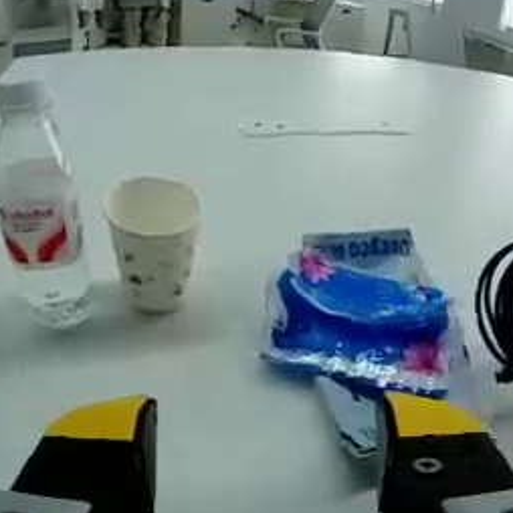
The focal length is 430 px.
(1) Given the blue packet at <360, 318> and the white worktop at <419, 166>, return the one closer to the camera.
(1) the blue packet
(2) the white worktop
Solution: 1
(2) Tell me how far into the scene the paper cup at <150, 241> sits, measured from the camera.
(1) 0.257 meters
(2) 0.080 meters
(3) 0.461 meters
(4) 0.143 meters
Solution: 1
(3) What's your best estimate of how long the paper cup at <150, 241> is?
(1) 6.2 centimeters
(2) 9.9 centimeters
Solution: 2
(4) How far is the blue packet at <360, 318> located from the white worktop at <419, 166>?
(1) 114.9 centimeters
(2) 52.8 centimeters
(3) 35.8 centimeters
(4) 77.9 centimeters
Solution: 3
